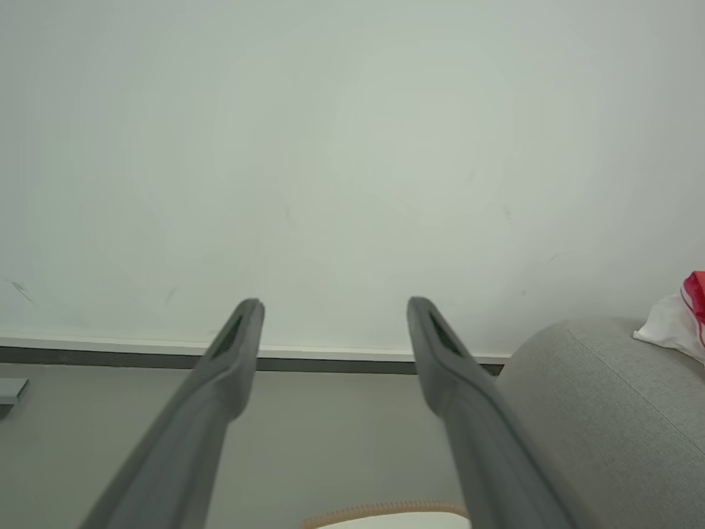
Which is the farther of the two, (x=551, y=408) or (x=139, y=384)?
(x=139, y=384)

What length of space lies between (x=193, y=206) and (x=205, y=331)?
27.3 cm

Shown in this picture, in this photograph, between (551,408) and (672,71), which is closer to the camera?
(551,408)

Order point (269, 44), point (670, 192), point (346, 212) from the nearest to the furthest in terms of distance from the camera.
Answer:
point (269, 44)
point (346, 212)
point (670, 192)

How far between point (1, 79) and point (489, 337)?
1.071 m

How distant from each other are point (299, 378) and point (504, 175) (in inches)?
24.08

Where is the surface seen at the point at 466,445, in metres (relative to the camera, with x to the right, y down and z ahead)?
(0.023, 0.036, 0.071)

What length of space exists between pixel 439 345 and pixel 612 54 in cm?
81.5

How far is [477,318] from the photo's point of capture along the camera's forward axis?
0.883 metres

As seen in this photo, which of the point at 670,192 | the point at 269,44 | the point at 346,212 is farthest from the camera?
the point at 670,192

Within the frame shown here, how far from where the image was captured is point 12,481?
47.0cm

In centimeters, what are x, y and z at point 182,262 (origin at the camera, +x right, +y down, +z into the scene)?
(-32.0, -0.4, 65.1)

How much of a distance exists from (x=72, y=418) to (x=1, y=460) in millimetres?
115

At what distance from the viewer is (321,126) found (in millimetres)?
604

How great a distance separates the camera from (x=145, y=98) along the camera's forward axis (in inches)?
20.63

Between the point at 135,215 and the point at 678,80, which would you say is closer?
the point at 135,215

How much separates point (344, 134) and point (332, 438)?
57.1 cm

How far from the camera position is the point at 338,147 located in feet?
2.050

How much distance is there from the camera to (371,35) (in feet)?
1.842

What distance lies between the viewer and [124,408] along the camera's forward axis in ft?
2.075

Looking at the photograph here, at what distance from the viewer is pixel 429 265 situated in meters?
0.779

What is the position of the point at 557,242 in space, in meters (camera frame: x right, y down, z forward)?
(0.454, -0.048, 0.824)

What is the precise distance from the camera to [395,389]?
2.820 ft
